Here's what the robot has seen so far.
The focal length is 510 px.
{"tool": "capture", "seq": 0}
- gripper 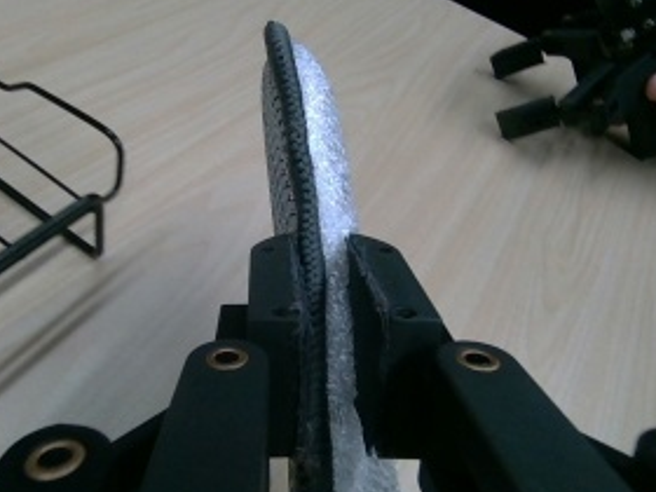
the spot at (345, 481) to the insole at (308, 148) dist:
0.075 m
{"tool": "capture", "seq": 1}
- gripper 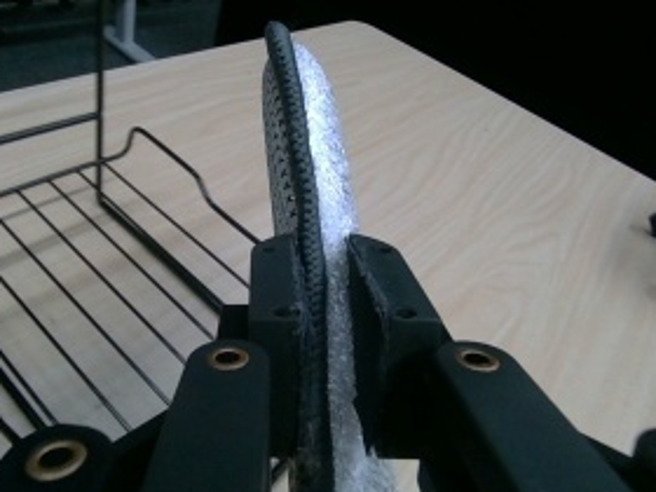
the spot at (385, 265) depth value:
0.095 m
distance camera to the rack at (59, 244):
0.271 m
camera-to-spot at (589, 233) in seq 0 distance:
0.360 m
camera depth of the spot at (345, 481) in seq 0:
0.086 m
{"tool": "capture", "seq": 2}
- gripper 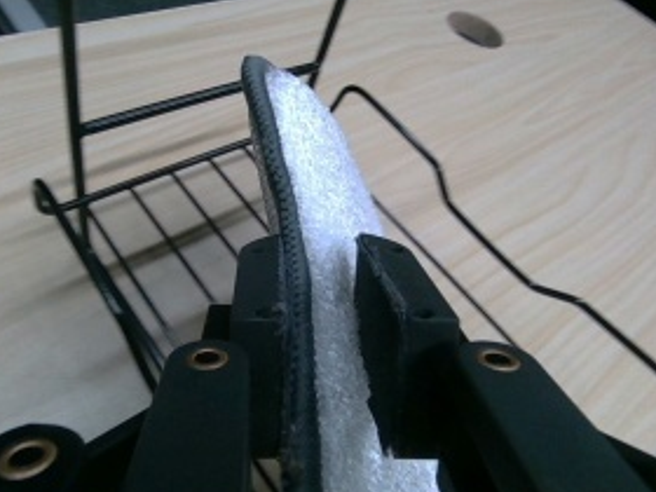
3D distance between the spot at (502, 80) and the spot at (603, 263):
0.155 m
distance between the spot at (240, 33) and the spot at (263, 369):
0.281 m
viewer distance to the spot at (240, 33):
0.309 m
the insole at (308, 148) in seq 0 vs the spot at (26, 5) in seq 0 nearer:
the insole at (308, 148) in seq 0
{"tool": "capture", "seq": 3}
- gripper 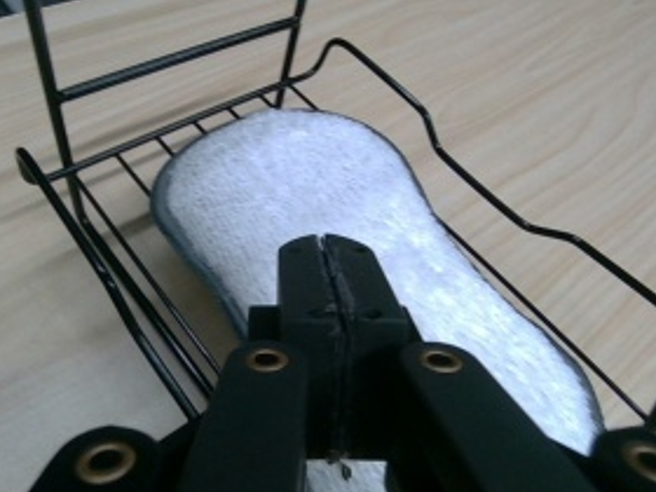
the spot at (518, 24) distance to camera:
0.377 m
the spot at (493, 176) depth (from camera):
0.279 m
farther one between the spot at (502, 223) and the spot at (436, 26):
the spot at (436, 26)
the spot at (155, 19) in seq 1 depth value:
1.972 m
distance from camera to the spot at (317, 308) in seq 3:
0.083 m
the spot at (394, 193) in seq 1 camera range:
0.412 m
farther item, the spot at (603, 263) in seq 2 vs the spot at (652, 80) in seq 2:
the spot at (652, 80) in seq 2
